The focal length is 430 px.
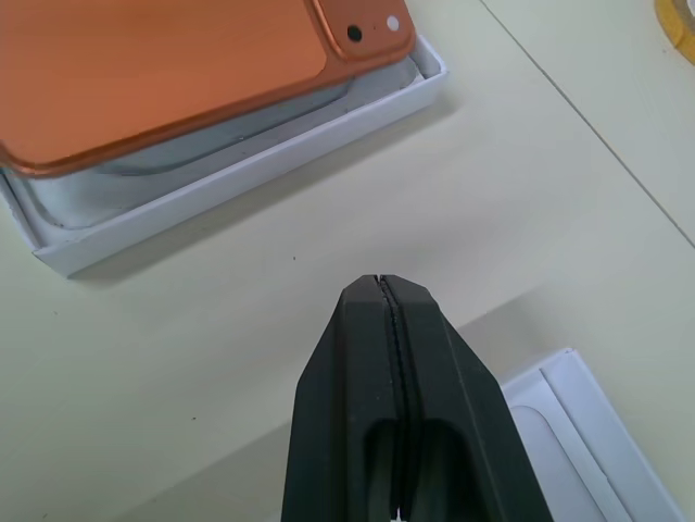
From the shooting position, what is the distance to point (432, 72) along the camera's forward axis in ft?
0.686

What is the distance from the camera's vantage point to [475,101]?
0.729ft

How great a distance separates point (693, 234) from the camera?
21.7 centimetres

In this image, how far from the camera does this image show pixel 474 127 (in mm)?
215

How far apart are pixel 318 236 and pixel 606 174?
0.157m

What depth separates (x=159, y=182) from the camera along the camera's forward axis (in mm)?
174

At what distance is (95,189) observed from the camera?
0.167m

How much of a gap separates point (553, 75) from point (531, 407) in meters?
0.184

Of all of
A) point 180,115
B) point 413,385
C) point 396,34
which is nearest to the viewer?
point 413,385

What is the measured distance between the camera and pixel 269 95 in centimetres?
15.4

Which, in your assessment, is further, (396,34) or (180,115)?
(396,34)

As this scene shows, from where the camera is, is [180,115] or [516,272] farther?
[516,272]

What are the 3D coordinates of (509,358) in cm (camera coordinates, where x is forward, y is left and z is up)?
(17.3, -6.8, -4.0)

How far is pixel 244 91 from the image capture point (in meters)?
0.150

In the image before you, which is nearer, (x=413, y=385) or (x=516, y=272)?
(x=413, y=385)

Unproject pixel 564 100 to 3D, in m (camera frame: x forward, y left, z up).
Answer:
(0.235, -0.123, 0.089)

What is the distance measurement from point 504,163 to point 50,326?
0.206 metres

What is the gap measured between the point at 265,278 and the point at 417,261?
0.064 metres

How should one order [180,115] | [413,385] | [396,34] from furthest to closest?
1. [396,34]
2. [180,115]
3. [413,385]

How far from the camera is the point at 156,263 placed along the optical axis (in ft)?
0.535

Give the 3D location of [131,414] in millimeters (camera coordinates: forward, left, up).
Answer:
(143, 71, -52)

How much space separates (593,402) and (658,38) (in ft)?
0.812

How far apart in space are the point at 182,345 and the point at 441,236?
0.115 meters
